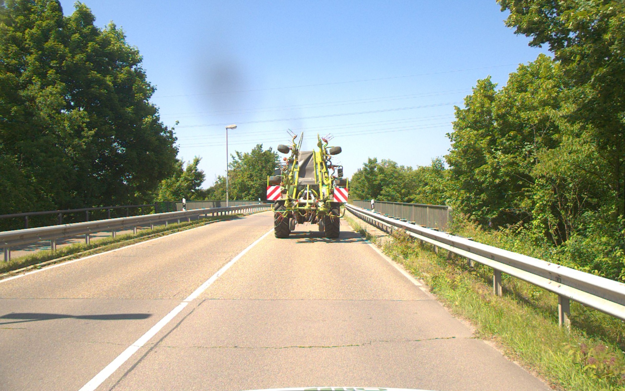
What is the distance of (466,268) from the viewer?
8.47 meters

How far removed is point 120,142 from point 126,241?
1616 cm

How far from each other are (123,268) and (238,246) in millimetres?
4976

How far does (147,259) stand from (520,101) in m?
12.7

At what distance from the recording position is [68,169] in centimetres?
2370

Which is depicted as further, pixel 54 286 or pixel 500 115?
pixel 500 115

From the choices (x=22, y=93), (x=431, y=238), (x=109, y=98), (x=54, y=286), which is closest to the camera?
(x=54, y=286)

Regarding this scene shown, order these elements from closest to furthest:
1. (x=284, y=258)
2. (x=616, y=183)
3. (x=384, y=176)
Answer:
(x=284, y=258)
(x=616, y=183)
(x=384, y=176)

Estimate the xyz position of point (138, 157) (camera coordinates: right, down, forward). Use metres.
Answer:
(-9.95, -1.82, 29.26)

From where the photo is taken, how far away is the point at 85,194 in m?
26.3

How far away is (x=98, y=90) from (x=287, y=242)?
14845mm

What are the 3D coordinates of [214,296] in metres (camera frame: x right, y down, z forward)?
(-1.49, 1.42, 7.55)

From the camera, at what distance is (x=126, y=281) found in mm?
8856

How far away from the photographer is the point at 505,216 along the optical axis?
19.4 meters

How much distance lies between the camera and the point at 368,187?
62072 millimetres

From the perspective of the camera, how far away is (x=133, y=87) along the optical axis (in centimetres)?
2959

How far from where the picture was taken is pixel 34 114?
23.2 metres

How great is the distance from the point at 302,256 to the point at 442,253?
10.6 feet

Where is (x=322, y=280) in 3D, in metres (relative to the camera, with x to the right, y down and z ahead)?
(0.08, 1.45, 9.07)

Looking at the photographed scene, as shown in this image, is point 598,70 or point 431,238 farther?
point 431,238

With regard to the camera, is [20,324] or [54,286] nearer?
[20,324]

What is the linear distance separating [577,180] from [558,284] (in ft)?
34.6

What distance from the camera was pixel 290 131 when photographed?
16.7 m
